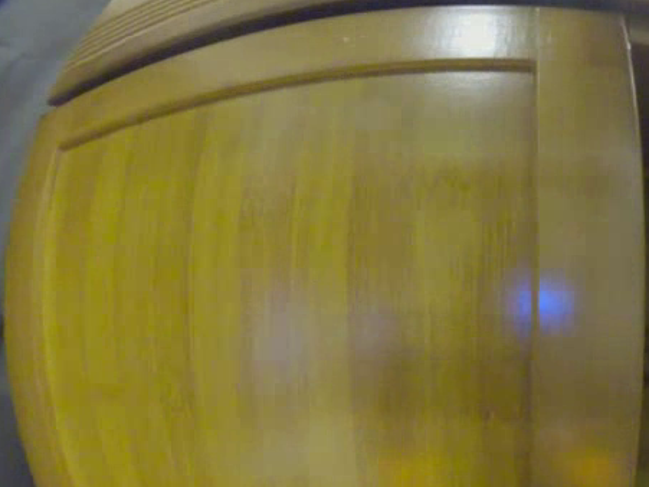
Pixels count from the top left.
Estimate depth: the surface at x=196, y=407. 0.169 metres
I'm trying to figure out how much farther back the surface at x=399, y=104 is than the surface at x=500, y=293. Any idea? 0.023 metres
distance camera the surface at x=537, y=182 0.142 metres
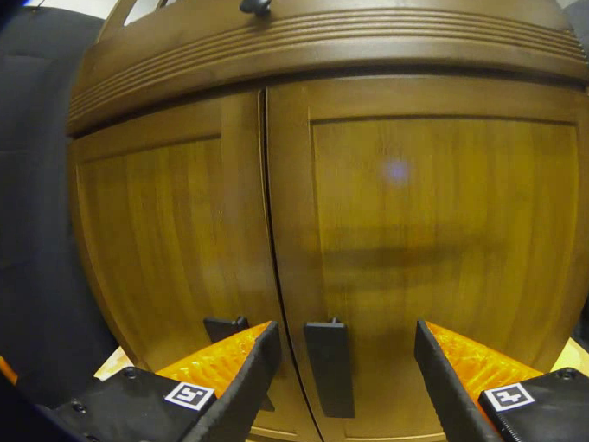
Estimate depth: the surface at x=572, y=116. 0.113 metres
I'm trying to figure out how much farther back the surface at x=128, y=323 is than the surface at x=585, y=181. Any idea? 0.171 metres
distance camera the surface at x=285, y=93 0.177 metres
